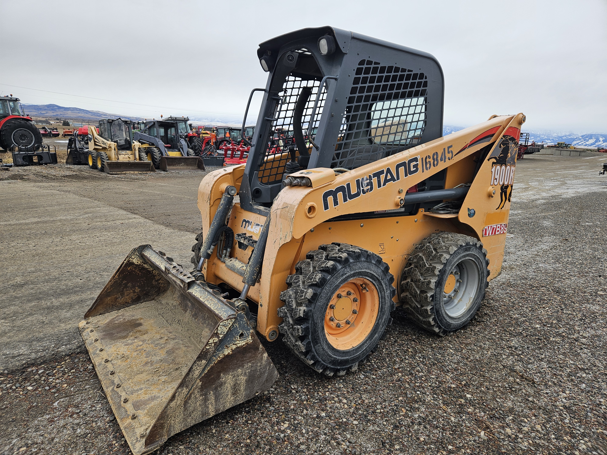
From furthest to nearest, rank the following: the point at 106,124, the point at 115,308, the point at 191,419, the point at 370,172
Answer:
1. the point at 106,124
2. the point at 115,308
3. the point at 370,172
4. the point at 191,419

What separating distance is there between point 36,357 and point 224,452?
193 centimetres

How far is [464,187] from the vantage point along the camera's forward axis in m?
3.77

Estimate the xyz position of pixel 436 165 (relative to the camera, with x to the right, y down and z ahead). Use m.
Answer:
(1.14, -0.53, 3.28)

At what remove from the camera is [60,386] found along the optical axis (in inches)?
107

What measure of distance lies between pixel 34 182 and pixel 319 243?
14.1 m

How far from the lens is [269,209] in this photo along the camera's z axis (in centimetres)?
322

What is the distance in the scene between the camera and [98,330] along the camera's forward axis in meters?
3.09

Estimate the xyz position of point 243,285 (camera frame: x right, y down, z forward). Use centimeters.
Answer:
(-51, 49, 323)

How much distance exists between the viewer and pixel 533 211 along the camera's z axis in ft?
34.4

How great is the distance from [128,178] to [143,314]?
14.3m

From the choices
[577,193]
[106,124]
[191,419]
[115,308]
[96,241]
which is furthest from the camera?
[106,124]

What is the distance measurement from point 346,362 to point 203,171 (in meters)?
18.1

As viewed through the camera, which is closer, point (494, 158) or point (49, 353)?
point (49, 353)

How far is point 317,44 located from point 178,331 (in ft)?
8.19

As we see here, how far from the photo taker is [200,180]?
17.8 meters

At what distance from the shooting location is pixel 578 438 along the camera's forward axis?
7.67 ft

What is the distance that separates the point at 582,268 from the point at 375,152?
14.5 ft

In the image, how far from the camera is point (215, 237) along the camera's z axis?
3.48 m

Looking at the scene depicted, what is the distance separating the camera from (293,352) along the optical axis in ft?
8.88

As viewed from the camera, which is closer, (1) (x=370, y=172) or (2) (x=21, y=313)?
(1) (x=370, y=172)

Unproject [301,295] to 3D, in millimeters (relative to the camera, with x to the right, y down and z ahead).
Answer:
(-11, 451, 2514)
